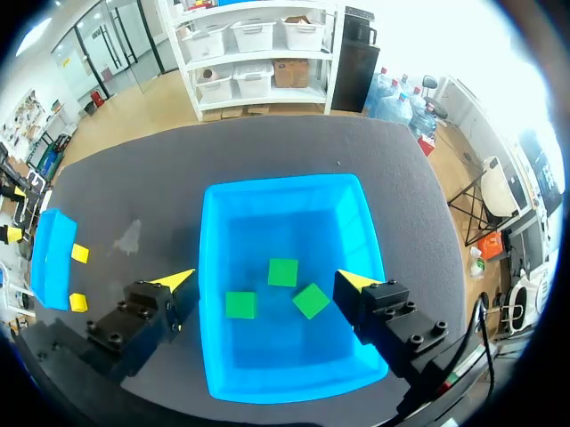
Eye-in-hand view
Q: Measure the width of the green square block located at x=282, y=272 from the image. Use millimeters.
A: 29 millimetres
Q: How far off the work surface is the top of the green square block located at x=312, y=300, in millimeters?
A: 38 millimetres
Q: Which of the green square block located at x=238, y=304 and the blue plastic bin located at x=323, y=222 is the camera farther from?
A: the blue plastic bin
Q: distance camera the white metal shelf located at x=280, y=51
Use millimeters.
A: 933 millimetres
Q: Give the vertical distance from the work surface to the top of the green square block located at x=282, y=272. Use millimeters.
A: 37 millimetres
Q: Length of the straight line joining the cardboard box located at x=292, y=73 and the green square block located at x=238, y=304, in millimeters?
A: 1574 millimetres
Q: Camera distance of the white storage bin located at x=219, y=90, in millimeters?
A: 1201 millimetres
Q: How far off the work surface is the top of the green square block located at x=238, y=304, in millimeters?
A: 26 millimetres
